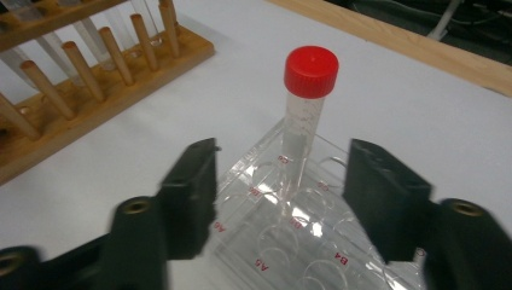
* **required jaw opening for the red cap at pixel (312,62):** 2.0cm
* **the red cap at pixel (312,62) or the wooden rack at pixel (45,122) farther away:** the wooden rack
